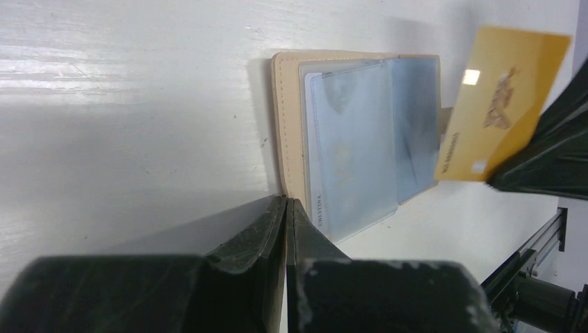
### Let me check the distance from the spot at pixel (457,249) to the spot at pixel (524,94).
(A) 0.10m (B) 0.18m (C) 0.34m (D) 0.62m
B

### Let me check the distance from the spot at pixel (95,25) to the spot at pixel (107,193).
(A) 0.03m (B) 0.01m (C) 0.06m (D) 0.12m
C

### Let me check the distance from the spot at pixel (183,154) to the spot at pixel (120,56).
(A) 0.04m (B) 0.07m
A

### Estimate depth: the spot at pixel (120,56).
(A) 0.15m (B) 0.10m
B

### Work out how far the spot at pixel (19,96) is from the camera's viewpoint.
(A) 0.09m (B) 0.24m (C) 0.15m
A

